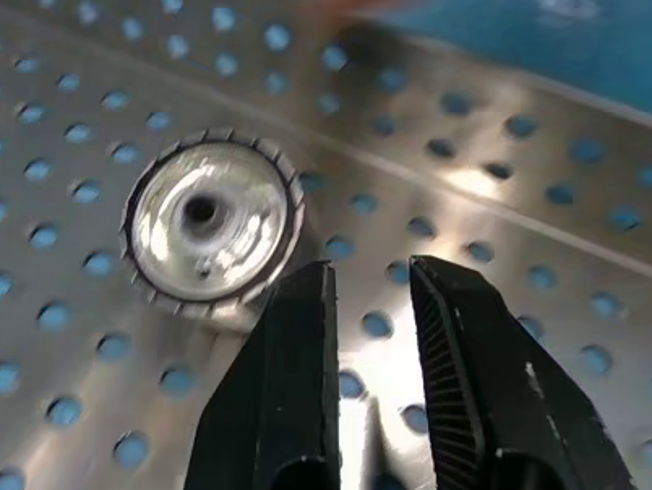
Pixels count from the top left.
Operator: What's the camera depth reading for the spot at pixel column 576, row 15? A rough figure will do.
Robot: About 23 centimeters.
Operator: What's the distance to the spot at pixel column 537, row 398 from the camera position? A rough figure will do.
Robot: About 7 centimeters.
Operator: Find the distance between the spot at pixel column 476, row 227 and the camera. A rough figure will do.
Robot: About 17 centimeters.
Operator: Relative to the camera, is the spot at pixel column 476, row 289 farther off than the spot at pixel column 456, row 166? True or false?
Robot: False.
